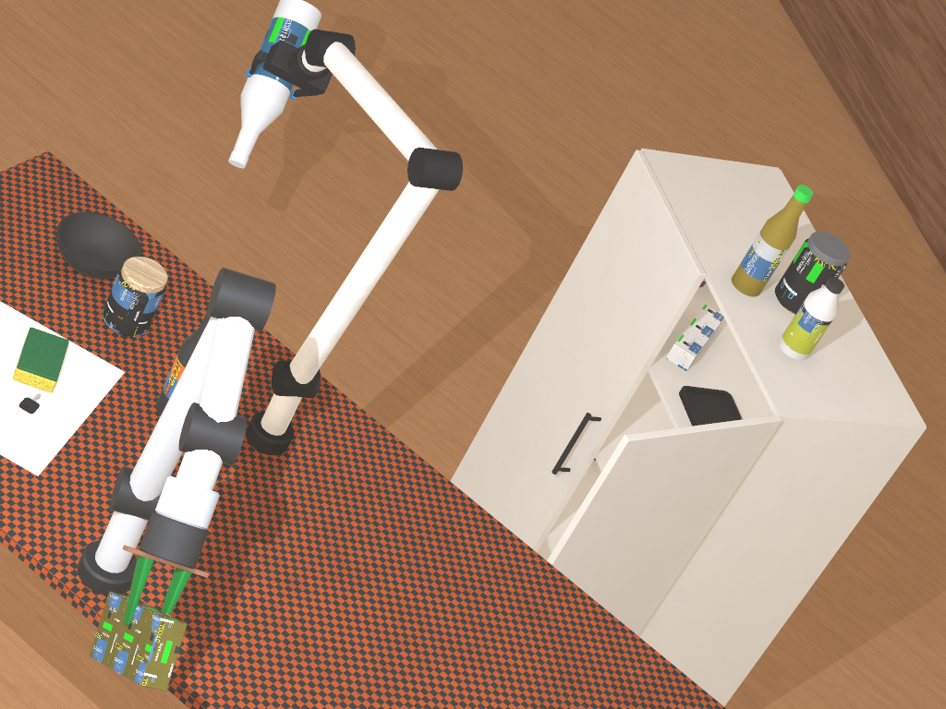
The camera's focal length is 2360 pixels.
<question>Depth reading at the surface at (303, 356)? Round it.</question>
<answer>3.7 metres</answer>
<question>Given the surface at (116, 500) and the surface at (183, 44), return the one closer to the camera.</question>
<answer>The surface at (116, 500)</answer>
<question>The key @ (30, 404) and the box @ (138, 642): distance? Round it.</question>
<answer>0.8 metres</answer>
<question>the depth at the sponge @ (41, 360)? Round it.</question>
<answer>3.8 metres</answer>
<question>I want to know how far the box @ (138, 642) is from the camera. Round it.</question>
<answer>3.0 metres</answer>
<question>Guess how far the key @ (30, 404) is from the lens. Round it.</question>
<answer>3.7 metres</answer>
